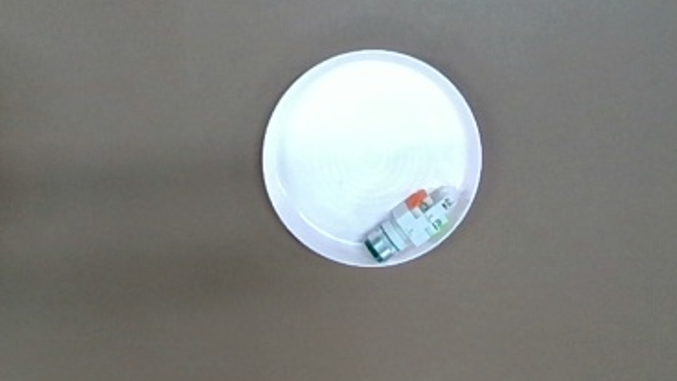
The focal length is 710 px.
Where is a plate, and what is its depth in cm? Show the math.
Position in the image: (372, 129)
Edges: (262, 158), (481, 158)
Span in the image = 481 - 262 = 219 px
True span ~ 18.5 cm
Depth = focal length * true span / span in the image = 710 * 18.5 / 219 = 60.0 cm
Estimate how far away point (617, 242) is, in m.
0.62
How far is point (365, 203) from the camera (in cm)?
61.8
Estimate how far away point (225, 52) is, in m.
0.61
